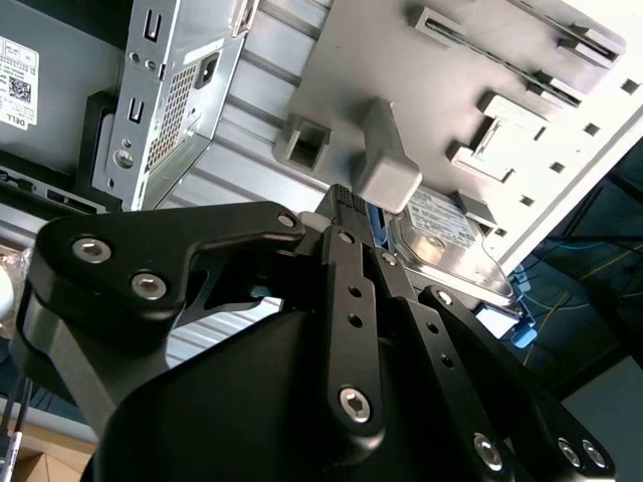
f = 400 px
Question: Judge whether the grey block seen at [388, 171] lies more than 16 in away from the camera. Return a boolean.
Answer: false

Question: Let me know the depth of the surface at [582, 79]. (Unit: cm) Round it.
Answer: 32 cm

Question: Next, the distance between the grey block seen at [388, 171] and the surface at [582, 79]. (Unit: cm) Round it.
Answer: 22 cm

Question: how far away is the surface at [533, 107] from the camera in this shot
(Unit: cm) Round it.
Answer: 33 cm

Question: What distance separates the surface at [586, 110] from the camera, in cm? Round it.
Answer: 33 cm

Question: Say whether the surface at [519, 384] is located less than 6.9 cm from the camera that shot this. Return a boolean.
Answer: false

